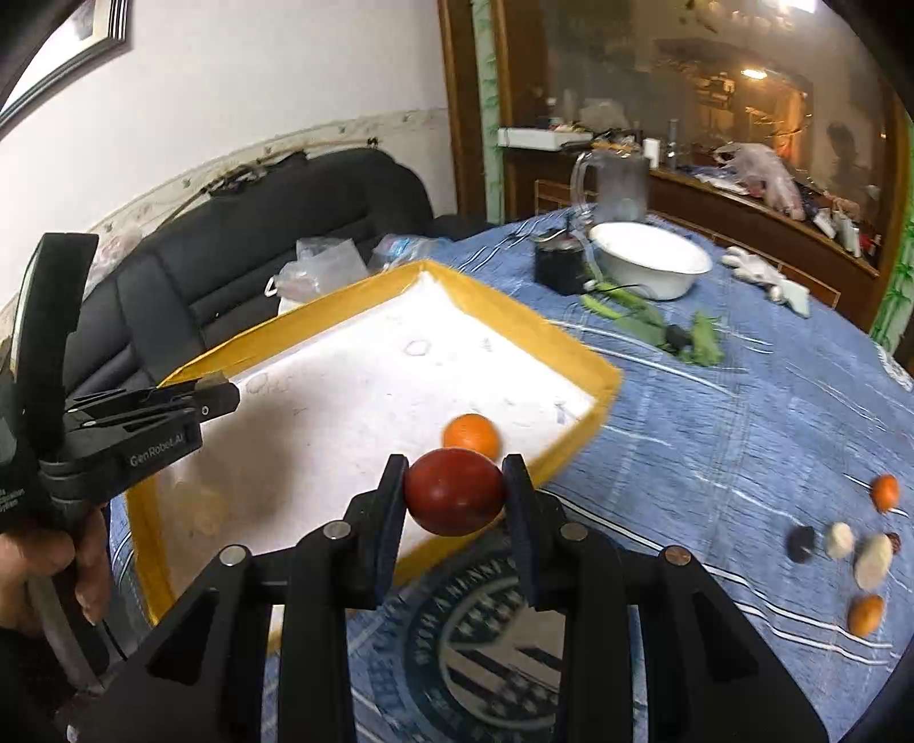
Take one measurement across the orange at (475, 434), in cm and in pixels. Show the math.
Real span ≈ 3.5 cm
Opposite edges: (445, 426), (501, 442)
Span in pixels = √((501 - 445)² + (442 - 426)²) = 58 px
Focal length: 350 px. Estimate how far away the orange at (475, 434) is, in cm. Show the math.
Distance = focal length · real span / span in pixels = 350 · 3.5 / 58 = 21.1 cm
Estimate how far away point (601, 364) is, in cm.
22.1
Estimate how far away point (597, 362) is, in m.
0.22
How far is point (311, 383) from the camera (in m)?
0.28
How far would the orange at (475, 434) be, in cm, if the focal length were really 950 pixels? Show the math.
Distance = focal length · real span / span in pixels = 950 · 3.5 / 58 = 57.3 cm
